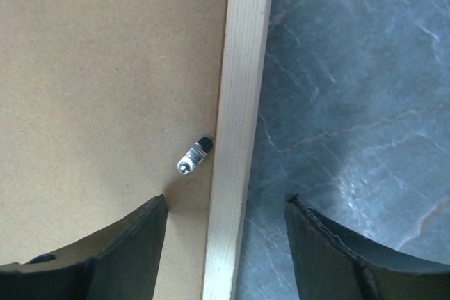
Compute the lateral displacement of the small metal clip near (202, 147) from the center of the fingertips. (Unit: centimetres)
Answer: Left 1.1 cm
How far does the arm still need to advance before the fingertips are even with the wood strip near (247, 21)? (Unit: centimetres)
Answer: About 4.7 cm
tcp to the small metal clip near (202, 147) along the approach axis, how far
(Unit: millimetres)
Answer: About 17 mm
